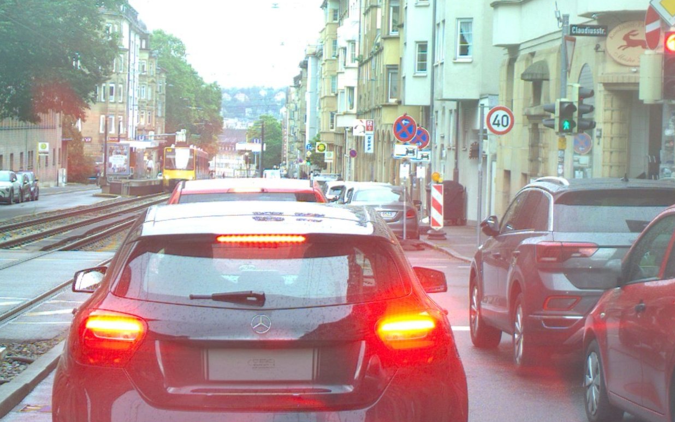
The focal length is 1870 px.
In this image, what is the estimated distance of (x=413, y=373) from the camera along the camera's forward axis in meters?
7.65

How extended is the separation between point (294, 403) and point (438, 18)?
65665 mm

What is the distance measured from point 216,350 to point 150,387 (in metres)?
0.31

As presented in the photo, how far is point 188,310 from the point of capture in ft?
24.9

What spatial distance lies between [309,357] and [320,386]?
125 mm

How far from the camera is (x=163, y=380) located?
24.9 ft

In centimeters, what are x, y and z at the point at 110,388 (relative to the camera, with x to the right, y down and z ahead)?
(-93, 72, 762)

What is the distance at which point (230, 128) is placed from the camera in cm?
761

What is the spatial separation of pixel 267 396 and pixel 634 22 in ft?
94.0

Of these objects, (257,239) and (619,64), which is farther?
(619,64)

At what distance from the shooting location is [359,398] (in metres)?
7.56

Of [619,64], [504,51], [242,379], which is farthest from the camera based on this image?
[504,51]

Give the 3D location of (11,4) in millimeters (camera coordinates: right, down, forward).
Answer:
(-9989, -6276, 57100)

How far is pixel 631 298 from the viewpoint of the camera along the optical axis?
444 inches

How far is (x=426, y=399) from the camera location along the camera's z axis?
760 cm

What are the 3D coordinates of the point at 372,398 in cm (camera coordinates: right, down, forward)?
(14, 75, 757)

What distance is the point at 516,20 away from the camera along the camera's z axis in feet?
160

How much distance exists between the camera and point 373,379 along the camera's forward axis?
24.9ft

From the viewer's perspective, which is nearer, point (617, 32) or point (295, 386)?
point (295, 386)

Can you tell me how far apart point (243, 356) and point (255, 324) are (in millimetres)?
138

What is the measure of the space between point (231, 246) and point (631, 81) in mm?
27989

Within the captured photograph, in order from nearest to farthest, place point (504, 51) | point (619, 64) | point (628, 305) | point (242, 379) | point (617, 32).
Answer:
point (242, 379) < point (628, 305) < point (617, 32) < point (619, 64) < point (504, 51)

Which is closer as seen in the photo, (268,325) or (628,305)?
(268,325)
